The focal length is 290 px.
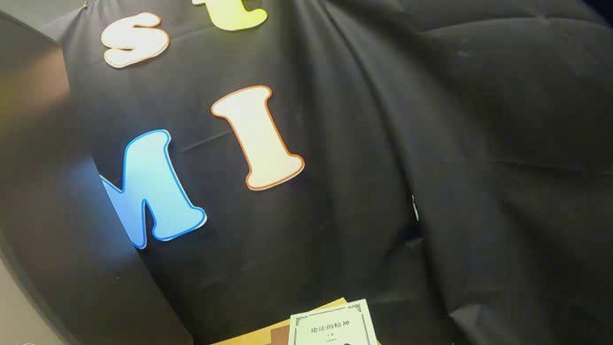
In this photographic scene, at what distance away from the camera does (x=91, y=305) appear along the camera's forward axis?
24.9 cm

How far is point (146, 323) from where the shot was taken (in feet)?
1.163

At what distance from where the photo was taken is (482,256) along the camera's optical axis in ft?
1.837

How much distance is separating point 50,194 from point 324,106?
70.7cm

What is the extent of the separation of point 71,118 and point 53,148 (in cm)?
14.0

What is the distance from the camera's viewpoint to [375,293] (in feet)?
2.644

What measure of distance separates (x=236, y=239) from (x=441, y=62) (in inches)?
29.35

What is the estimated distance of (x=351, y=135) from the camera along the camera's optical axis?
2.599 ft

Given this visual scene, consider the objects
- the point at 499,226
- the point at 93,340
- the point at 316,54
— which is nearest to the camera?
the point at 93,340

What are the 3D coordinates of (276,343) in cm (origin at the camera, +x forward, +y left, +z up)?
(48.8, 5.4, -40.0)

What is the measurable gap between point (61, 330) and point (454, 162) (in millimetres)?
789

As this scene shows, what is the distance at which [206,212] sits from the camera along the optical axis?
0.700 m

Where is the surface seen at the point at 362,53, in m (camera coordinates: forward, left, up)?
(0.744, -0.165, 0.393)

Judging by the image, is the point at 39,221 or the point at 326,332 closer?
the point at 39,221

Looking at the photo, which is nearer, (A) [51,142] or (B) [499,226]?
(A) [51,142]

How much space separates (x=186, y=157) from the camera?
2.289ft

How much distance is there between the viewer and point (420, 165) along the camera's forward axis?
67.0 centimetres

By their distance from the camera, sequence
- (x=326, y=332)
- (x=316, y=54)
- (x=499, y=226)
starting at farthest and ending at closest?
(x=316, y=54) > (x=499, y=226) > (x=326, y=332)

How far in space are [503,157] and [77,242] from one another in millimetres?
806

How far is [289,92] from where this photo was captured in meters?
0.806

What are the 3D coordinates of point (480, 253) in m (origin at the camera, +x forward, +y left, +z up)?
(0.567, -0.426, -0.190)

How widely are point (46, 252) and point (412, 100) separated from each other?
79.3 cm

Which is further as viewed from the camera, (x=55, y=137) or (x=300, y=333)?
(x=300, y=333)
